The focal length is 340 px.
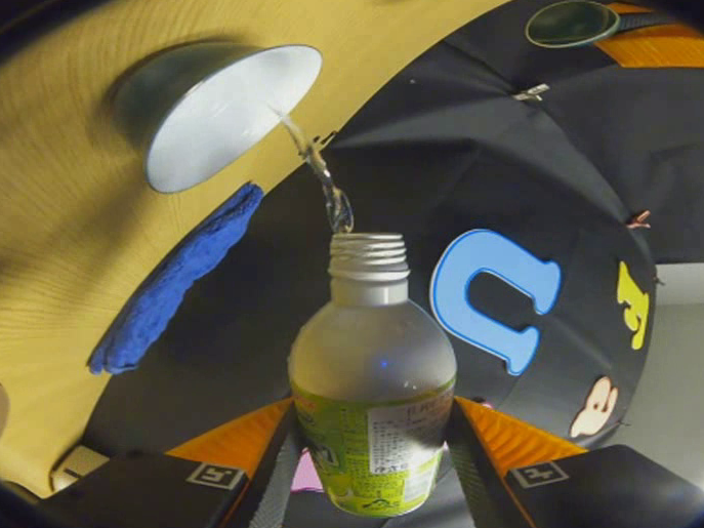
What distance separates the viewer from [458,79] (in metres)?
0.485

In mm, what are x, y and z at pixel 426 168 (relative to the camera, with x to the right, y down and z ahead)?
(119, -177, 496)

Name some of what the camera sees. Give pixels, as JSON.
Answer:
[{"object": "lid", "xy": [572, 24]}, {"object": "silver water bottle", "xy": [372, 355]}, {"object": "teacup", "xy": [208, 114]}]

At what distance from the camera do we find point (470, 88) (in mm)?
487

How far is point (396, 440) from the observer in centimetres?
9.2

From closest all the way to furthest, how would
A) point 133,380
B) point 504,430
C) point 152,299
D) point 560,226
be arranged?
point 504,430 → point 152,299 → point 133,380 → point 560,226

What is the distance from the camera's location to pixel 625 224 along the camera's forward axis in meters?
0.515

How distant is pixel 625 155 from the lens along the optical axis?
0.476 meters

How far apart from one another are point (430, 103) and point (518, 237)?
1.009ft

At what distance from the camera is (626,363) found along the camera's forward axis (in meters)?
0.559

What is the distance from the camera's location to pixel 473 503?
7.1 cm

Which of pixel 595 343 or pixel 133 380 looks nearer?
pixel 133 380

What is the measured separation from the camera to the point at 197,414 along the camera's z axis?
43.5 centimetres

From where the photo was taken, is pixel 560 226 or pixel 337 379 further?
pixel 560 226

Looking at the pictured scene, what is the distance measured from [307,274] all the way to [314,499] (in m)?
0.440

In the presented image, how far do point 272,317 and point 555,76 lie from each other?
76.1cm

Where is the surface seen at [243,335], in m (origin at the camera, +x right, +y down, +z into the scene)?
(-0.181, 0.132, 0.504)

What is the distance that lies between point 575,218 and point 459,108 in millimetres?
319
